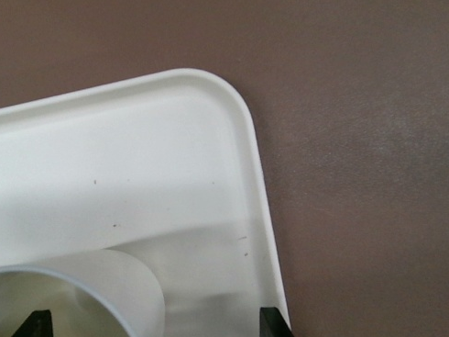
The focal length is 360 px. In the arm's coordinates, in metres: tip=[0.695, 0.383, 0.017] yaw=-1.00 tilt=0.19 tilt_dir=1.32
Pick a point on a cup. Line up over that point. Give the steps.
Cup: pixel (103, 297)
Spot straight below the gripper: (156, 314)
Offset right in the image ~ -0.008 m
Offset up in the image ~ 0.023 m
Image right, in the arm's axes = (cos(yaw), sin(yaw)) = (cos(-1.00), sin(-1.00)) = (0.540, -0.841)
Image up, in the arm's axes = (-sin(yaw), cos(yaw)) = (0.841, 0.540)
Move = offset right * image right + offset up * image up = -0.008 * (0.540, -0.841) + 0.023 * (0.841, 0.540) = (0.015, 0.019) m
Target = tip + move = (0.695, 0.383) + (0.015, 0.019) = (0.710, 0.402) m
Length of the move = sqrt(0.015**2 + 0.019**2) = 0.024 m
Lined up to begin with (within 0.02 m)? 0.024 >= 0.02, so no
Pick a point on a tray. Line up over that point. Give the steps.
Tray: pixel (142, 167)
Spot straight below the gripper: (156, 314)
Offset right in the image ~ -0.009 m
Offset up in the image ~ 0.069 m
Image right, in the arm's axes = (cos(yaw), sin(yaw)) = (cos(-1.00), sin(-1.00)) = (0.540, -0.841)
Image up, in the arm's axes = (-sin(yaw), cos(yaw)) = (0.841, 0.540)
Move = offset right * image right + offset up * image up = -0.009 * (0.540, -0.841) + 0.069 * (0.841, 0.540) = (0.053, 0.045) m
Target = tip + move = (0.695, 0.383) + (0.053, 0.045) = (0.748, 0.428) m
Length of the move = sqrt(0.053**2 + 0.045**2) = 0.070 m
Lined up to begin with (within 0.02 m)? 0.070 >= 0.02, so no
